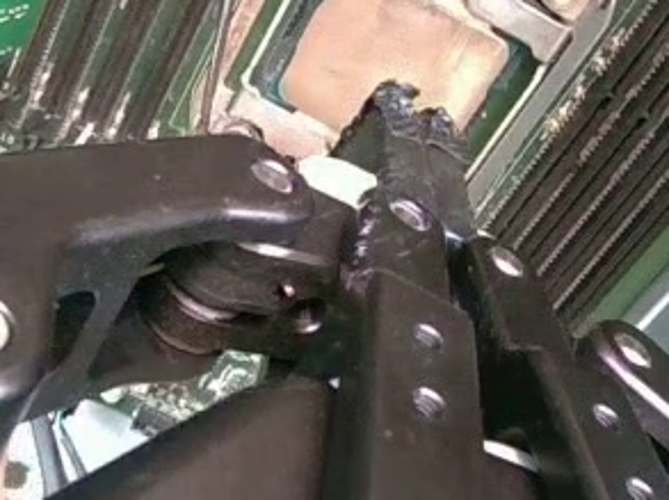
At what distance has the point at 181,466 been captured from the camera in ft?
0.234

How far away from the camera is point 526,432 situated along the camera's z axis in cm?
9.6

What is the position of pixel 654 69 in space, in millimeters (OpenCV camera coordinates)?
(74, -42, 208)

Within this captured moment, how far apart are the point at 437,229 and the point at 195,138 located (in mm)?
36

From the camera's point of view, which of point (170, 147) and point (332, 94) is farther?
point (332, 94)

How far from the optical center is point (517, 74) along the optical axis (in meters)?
0.206

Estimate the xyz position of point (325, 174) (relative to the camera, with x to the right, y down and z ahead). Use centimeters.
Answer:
(-0.1, -1.1, 13.1)

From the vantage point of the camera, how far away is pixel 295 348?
0.114 metres

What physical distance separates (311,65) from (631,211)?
0.089m

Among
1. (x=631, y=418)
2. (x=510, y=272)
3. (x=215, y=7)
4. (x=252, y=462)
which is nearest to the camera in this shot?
(x=252, y=462)

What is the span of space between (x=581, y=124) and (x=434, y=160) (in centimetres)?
8.4

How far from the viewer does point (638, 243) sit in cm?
23.2

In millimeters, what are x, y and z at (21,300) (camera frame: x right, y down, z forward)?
(-25, 4, 73)

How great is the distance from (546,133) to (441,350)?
0.139 meters

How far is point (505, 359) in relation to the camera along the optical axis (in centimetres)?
10.5

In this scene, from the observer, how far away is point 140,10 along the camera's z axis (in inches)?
8.18

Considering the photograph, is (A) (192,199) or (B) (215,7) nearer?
(A) (192,199)

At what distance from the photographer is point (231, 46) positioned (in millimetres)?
211

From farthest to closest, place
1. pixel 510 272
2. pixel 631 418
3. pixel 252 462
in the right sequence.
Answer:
pixel 510 272 > pixel 631 418 > pixel 252 462

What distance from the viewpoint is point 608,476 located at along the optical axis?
0.278 feet

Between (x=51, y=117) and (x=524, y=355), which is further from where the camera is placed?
(x=51, y=117)

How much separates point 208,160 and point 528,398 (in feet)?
0.148
